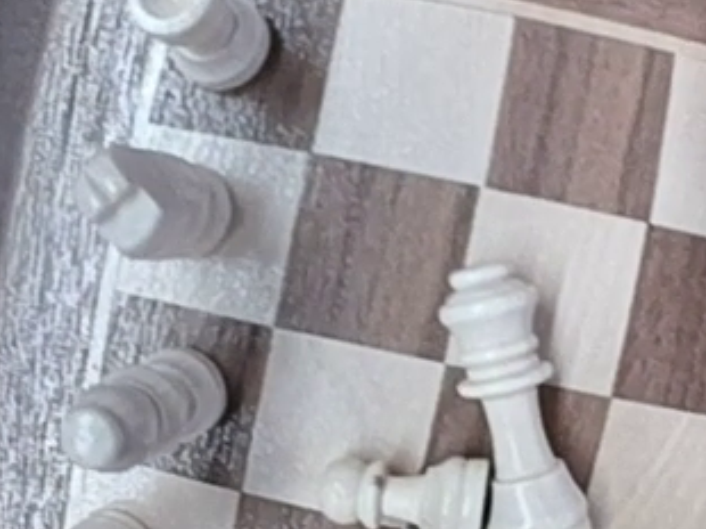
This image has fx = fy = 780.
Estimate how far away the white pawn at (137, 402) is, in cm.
11.1
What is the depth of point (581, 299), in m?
0.127
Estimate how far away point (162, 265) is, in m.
0.135
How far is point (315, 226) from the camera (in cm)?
13.2
